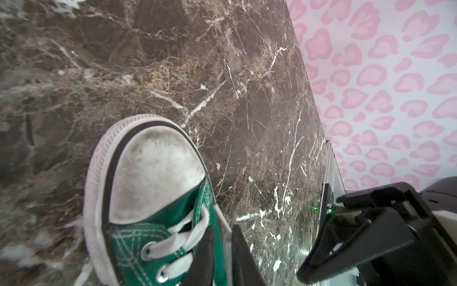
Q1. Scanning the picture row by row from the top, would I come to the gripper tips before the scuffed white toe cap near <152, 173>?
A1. no

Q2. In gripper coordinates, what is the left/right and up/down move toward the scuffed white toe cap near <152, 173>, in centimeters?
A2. 4.1 centimeters left and 2.9 centimeters up

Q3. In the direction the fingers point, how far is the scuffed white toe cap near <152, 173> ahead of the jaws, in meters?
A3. 0.018 meters

